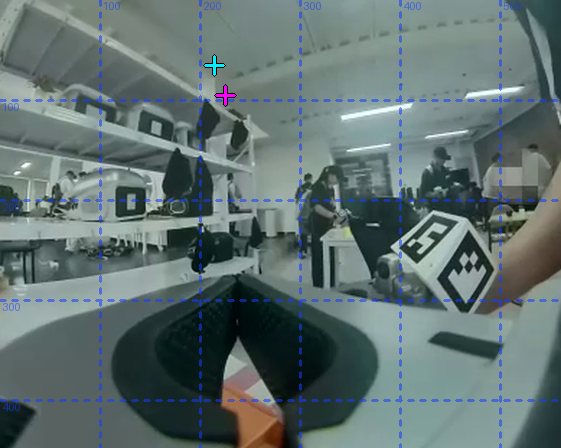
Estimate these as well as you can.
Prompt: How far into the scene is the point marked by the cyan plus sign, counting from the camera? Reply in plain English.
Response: Relative to the camera, the point marked by the cyan plus sign sits at a depth of 2.1 m.

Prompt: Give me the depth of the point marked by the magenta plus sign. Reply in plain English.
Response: The range from the camera to the point marked by the magenta plus sign is 2.7 m.

